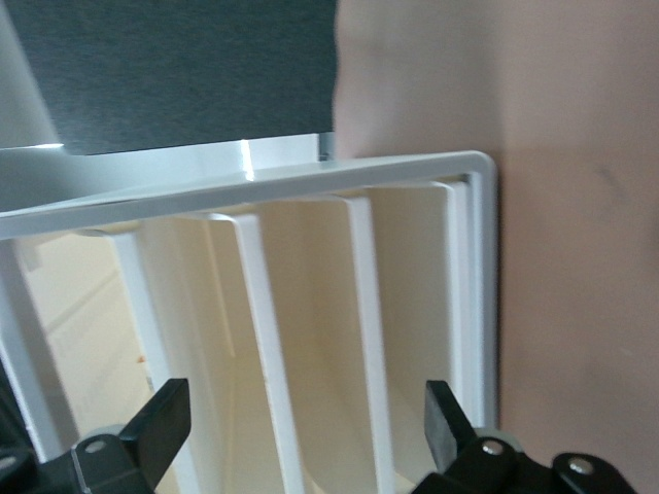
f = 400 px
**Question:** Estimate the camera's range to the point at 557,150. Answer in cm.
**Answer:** 20.3 cm

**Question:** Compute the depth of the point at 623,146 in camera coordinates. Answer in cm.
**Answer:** 16.7 cm

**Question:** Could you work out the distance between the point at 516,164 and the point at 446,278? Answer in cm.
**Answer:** 9.4 cm

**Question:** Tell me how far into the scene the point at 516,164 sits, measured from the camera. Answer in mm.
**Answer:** 235 mm

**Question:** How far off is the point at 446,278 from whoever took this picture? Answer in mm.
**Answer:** 292 mm

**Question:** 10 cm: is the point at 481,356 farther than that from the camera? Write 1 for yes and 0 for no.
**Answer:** 1

